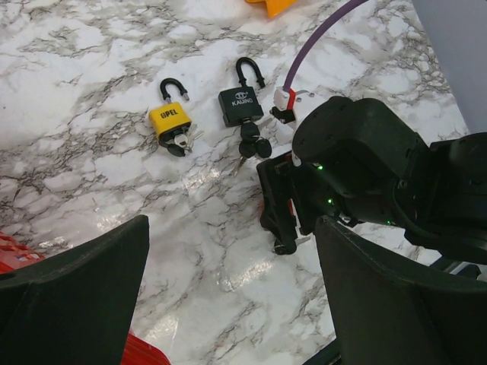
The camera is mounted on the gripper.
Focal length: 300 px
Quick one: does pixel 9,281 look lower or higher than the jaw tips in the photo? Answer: lower
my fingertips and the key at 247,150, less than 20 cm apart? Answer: no
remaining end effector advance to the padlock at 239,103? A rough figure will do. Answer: 11 in
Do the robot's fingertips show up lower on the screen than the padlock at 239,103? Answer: yes
